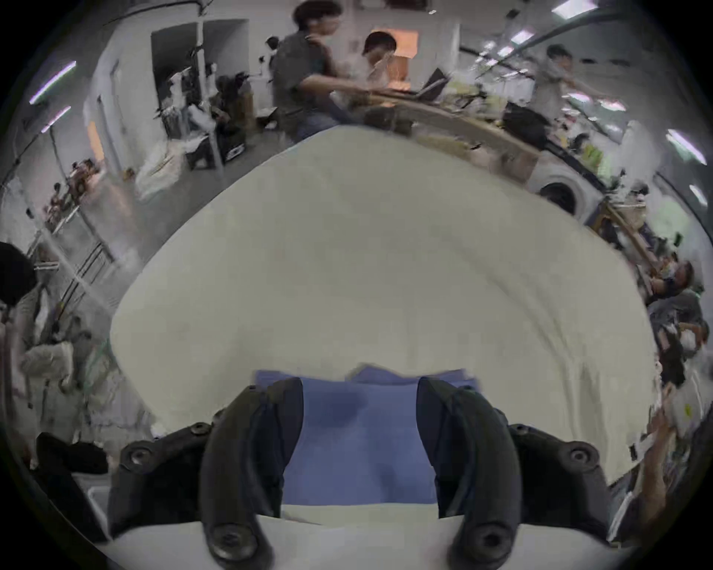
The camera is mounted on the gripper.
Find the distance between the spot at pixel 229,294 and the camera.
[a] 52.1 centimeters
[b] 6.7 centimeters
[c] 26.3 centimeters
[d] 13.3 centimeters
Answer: c
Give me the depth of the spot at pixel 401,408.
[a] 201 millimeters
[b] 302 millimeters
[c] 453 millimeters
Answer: a
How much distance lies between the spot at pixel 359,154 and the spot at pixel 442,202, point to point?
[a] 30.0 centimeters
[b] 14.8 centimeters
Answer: a
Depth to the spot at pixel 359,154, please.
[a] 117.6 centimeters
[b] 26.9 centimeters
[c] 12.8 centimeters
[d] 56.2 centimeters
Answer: d
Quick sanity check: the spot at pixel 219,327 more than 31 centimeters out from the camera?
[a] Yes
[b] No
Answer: b
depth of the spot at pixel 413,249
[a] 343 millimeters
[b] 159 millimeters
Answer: a
